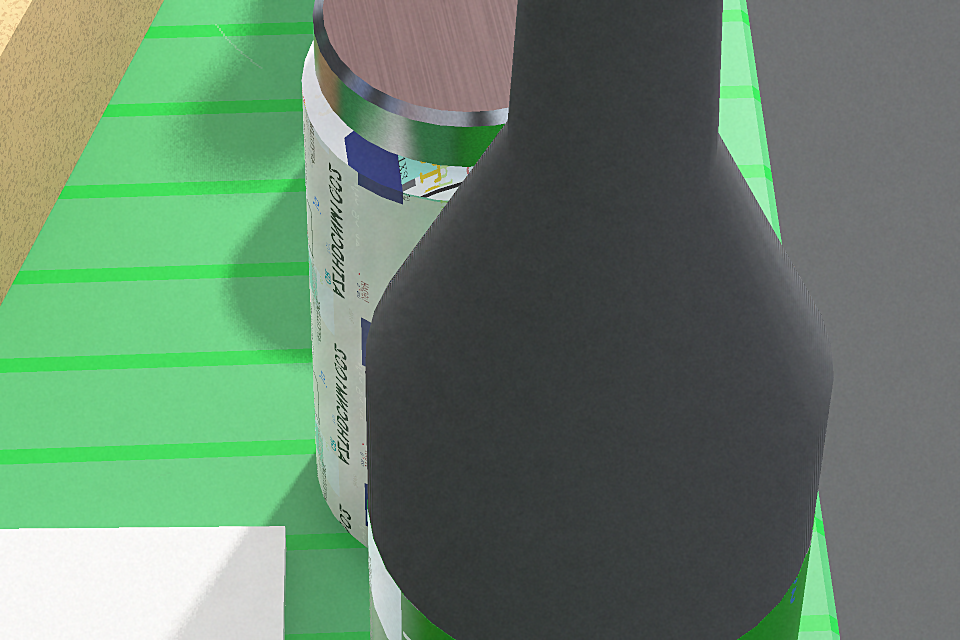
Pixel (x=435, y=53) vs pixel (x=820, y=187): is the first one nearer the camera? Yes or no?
yes
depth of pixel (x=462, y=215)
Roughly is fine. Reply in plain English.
Estimated at 0.53 m.
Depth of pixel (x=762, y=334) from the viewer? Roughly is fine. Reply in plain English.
0.54 m or so.
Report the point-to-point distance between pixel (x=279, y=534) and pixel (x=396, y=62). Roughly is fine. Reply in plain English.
It's about 0.14 m.
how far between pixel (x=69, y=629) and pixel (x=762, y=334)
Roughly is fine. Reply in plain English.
That's roughly 0.25 m.
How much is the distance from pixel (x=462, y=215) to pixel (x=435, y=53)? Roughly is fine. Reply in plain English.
I get 0.13 m.
